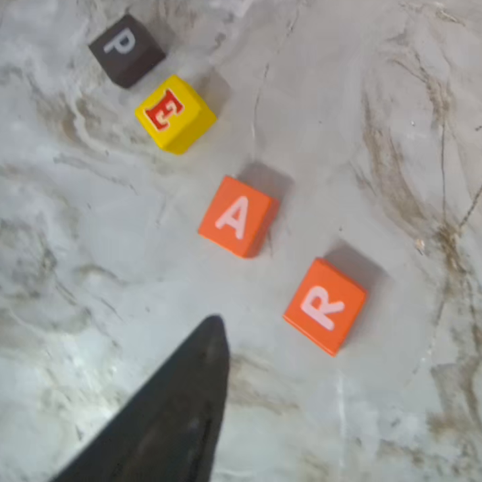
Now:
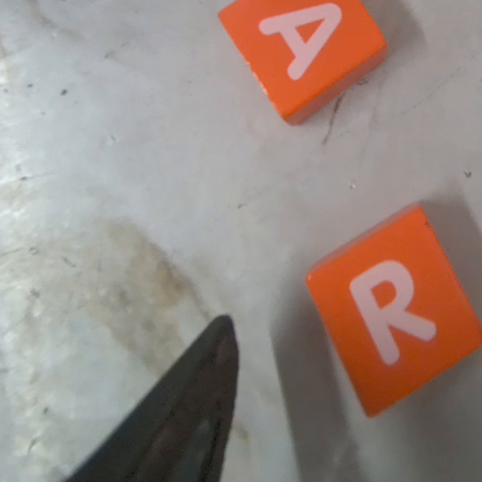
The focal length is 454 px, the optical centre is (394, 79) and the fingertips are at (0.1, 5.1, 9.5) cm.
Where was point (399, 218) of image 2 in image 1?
[310, 267]
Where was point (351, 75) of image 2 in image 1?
[267, 219]
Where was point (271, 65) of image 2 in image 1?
[229, 239]
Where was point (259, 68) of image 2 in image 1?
[224, 244]
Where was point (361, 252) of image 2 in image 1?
[301, 292]
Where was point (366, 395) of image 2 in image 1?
[328, 349]
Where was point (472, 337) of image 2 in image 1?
[361, 296]
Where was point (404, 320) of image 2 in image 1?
[329, 308]
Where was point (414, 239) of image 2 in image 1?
[319, 272]
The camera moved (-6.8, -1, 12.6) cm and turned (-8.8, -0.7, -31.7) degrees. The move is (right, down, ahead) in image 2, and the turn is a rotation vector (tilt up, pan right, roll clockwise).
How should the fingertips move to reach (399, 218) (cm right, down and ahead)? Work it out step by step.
Same point in image 1: (310, 267)
Lens distortion: small, but non-square pixels can throw off triangulation
Estimated depth ≈ 10.0 cm
Right of the camera ≈ 0.1 cm
Down from the camera ≈ 2.9 cm
Offset = (right, down, depth) - fingertips = (0.1, 2.9, 10.0) - (0.1, 5.1, 9.5) = (0.0, -2.2, 0.5) cm
Between the fingers? maybe
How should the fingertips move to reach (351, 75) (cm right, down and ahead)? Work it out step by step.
Same point in image 1: (267, 219)
Lens distortion: small, but non-square pixels can throw off triangulation
Estimated depth ≈ 10.6 cm
Right of the camera = (x - centre x) * depth / focal length = (351 - 394) * 10.6 / 454 = -1.0 cm
Down from the camera = (y - centre y) * depth / focal length = (75 - 79) * 10.6 / 454 = -0.1 cm
Offset = (right, down, depth) - fingertips = (-1.0, -0.1, 10.6) - (0.1, 5.1, 9.5) = (-1.1, -5.2, 1.1) cm
Between the fingers? no
